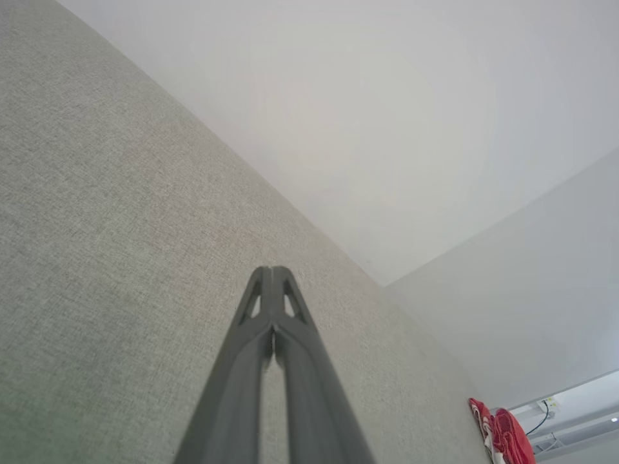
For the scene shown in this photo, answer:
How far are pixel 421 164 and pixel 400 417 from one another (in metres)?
0.48

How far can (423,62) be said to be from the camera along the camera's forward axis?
21.36 inches

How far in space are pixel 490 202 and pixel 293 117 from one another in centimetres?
46.3

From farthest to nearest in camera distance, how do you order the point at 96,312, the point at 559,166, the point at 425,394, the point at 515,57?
the point at 559,166, the point at 515,57, the point at 425,394, the point at 96,312

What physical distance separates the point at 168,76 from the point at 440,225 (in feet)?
2.10

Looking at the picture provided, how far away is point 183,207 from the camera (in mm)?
257

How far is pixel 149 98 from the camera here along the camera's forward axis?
331 mm

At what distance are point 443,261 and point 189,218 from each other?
0.70 metres

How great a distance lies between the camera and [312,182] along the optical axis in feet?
2.18

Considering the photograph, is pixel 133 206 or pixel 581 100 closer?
pixel 133 206

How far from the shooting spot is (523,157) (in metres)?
0.65

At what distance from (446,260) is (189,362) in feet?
2.43

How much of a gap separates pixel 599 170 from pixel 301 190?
60.4 centimetres

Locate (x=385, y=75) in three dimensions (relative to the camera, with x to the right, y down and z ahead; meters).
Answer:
(0.132, -0.272, 0.553)

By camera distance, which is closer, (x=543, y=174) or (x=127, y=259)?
(x=127, y=259)

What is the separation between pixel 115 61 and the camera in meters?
0.33

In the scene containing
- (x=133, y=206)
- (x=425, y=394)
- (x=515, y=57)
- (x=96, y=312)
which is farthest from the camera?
(x=515, y=57)

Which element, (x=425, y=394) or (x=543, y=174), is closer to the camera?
(x=425, y=394)

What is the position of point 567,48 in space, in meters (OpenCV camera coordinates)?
(0.419, -0.298, 0.525)

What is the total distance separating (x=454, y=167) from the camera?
26.02 inches

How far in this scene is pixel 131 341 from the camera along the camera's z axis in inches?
6.46

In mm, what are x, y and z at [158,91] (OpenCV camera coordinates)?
(-186, -175, 367)

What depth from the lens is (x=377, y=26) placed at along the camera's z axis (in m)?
0.51
